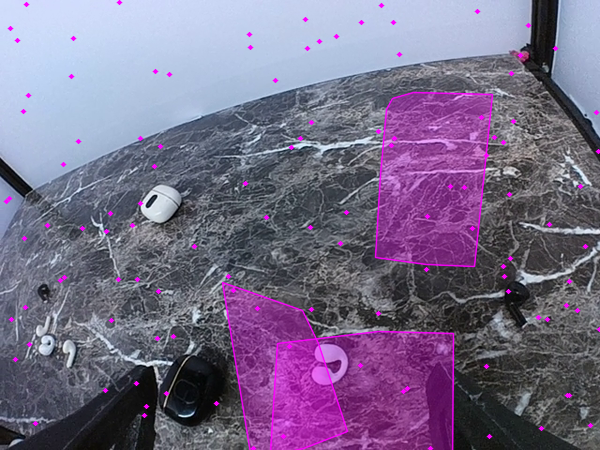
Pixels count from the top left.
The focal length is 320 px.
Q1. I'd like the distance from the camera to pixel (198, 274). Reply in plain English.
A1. Measured from the camera, pixel (198, 274) is 28.9 cm away.

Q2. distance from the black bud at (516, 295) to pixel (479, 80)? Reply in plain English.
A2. The Euclidean distance from the black bud at (516, 295) to pixel (479, 80) measures 27.8 cm.

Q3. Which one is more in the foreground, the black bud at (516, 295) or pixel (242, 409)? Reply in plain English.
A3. Between pixel (242, 409) and the black bud at (516, 295), the nearer to the camera turns out to be the black bud at (516, 295).

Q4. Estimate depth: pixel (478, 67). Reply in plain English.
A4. From where the picture was taken, pixel (478, 67) is about 33.2 cm away.

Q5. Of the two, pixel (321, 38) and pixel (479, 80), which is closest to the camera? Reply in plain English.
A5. For pixel (321, 38) versus pixel (479, 80), closer to the camera is pixel (479, 80).

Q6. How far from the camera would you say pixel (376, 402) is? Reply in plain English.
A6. Pixel (376, 402) sits 17.7 cm from the camera.

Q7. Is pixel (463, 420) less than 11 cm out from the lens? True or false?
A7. True

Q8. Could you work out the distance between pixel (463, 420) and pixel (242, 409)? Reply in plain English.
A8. The actual distance between pixel (463, 420) and pixel (242, 409) is close to 17.3 cm.

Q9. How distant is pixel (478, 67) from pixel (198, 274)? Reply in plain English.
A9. The straight-line distance between pixel (198, 274) and pixel (478, 67) is 41.4 cm.

